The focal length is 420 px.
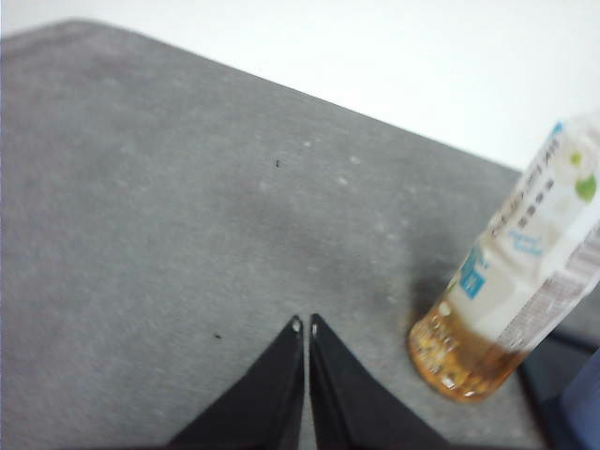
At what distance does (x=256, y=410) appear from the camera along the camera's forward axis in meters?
0.076

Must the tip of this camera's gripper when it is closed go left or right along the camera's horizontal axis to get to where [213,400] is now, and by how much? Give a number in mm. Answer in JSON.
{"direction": "left", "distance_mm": 50}

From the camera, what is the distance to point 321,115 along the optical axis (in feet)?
2.036

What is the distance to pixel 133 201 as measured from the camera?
32.9 cm

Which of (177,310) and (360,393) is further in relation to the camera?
(177,310)

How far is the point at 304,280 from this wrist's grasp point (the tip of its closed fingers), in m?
0.199

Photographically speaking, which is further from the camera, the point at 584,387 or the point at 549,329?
the point at 584,387

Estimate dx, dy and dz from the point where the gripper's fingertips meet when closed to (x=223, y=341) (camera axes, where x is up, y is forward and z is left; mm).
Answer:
(-40, 131, 51)

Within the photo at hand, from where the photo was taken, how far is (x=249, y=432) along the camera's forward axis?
70 millimetres

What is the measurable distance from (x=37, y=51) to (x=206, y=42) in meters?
0.226

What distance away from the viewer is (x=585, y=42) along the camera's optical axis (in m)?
0.582

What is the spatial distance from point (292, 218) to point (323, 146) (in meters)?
0.182

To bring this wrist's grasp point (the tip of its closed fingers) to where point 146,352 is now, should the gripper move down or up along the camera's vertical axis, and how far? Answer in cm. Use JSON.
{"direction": "down", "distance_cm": 3.9}

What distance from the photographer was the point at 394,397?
79 mm

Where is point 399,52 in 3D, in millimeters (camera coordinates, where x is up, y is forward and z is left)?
(249, 613, -133)

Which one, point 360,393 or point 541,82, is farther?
point 541,82

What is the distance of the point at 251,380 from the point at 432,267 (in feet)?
1.096

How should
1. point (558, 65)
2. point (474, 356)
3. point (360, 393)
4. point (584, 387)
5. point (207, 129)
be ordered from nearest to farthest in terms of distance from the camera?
point (360, 393) < point (474, 356) < point (584, 387) < point (207, 129) < point (558, 65)

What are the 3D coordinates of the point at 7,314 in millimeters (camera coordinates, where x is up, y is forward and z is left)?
(-46, 223, 157)

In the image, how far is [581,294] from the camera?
226mm

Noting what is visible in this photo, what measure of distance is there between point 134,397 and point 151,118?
31.3cm

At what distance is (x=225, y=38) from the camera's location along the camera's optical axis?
2.046ft

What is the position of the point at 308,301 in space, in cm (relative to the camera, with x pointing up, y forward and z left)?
(-5.4, 30.5, -0.1)

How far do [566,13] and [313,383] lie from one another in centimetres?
65.4

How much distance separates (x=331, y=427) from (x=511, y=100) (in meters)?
0.666

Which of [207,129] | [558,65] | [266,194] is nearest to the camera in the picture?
[266,194]

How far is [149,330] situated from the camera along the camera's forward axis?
24.4 centimetres
